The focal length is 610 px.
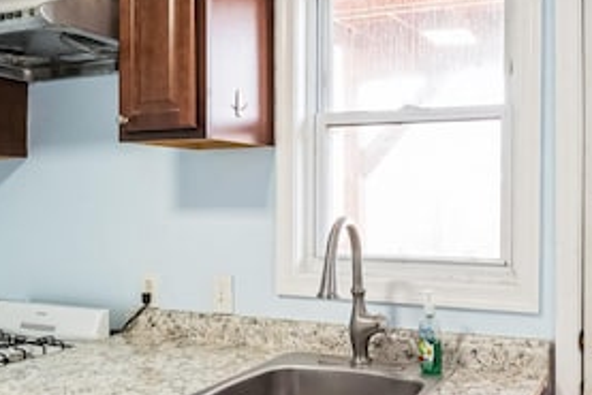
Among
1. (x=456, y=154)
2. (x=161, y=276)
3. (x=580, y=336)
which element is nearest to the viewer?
(x=580, y=336)

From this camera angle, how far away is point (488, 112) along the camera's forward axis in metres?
1.63

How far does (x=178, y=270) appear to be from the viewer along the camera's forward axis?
2168mm

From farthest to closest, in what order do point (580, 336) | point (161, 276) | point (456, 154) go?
1. point (161, 276)
2. point (456, 154)
3. point (580, 336)

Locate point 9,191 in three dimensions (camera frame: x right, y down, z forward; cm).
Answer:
(-103, -3, 262)

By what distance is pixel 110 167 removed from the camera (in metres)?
2.33

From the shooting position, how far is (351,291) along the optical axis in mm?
1746

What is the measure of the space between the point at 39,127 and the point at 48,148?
0.30 feet

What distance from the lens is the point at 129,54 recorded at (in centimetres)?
183

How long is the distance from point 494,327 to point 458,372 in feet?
0.49

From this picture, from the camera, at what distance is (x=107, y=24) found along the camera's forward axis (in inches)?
73.8

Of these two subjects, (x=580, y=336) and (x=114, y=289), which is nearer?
(x=580, y=336)

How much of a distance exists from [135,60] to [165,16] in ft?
0.52

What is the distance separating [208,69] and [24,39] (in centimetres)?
61

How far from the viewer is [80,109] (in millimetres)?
2406

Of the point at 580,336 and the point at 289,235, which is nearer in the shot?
the point at 580,336

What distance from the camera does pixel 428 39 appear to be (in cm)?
176

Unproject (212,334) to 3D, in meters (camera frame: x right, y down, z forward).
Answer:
(-0.24, 0.43, 2.07)

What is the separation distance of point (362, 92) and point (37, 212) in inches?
53.0

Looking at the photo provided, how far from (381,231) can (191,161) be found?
0.69 m

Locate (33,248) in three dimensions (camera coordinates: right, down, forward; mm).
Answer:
(-924, 180, 2551)

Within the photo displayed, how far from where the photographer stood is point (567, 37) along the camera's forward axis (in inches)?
56.5
